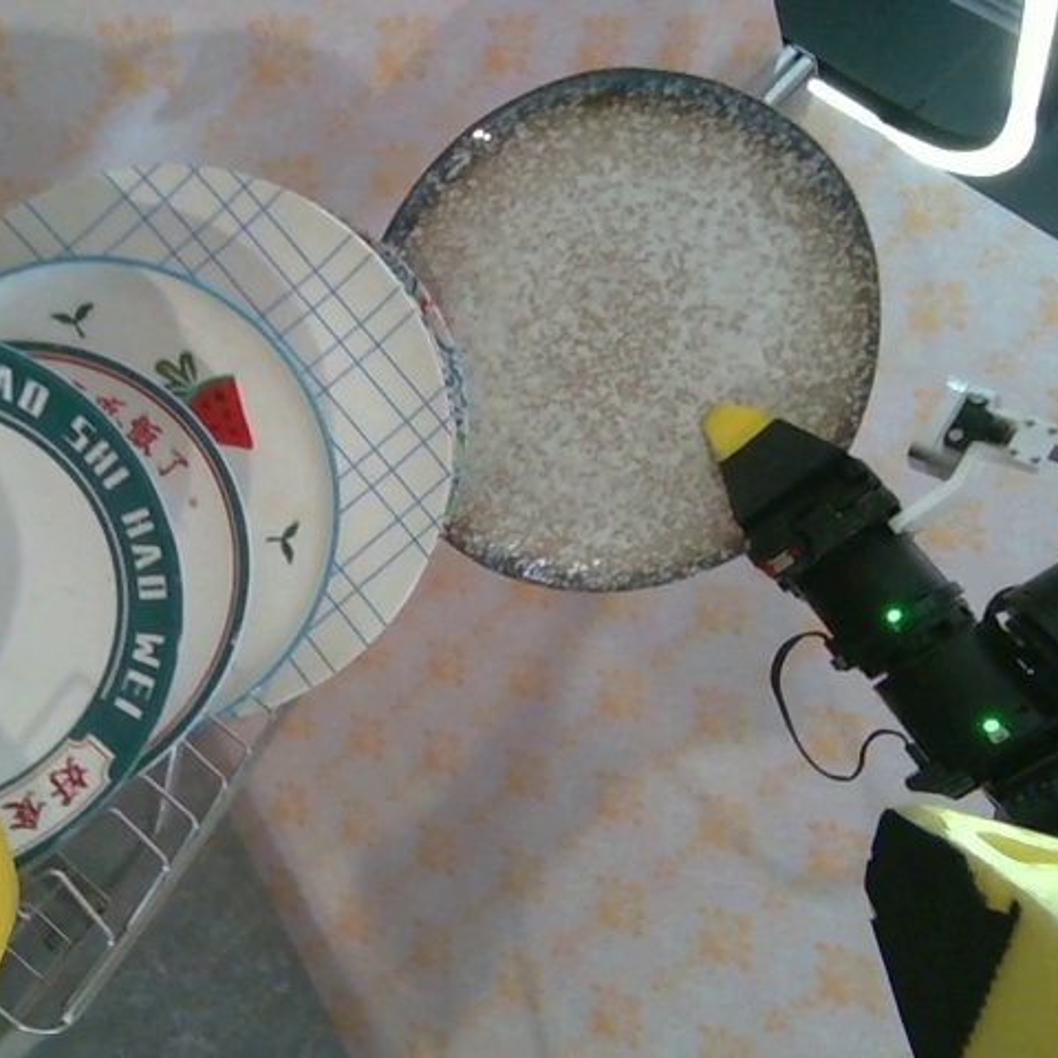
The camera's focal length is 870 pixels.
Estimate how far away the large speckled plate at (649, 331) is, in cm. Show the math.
True span ~ 26.4 cm
Opposite edges: (590, 73), (698, 571)
Span in the image = sqrt((698 - 590)**2 + (571 - 73)**2) = 510 px
Depth = focal length * true span / span in the image = 870 * 26.4 / 510 = 45.0 cm
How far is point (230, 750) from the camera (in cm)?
102.5
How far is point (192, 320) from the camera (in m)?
0.367
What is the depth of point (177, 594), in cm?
28.3
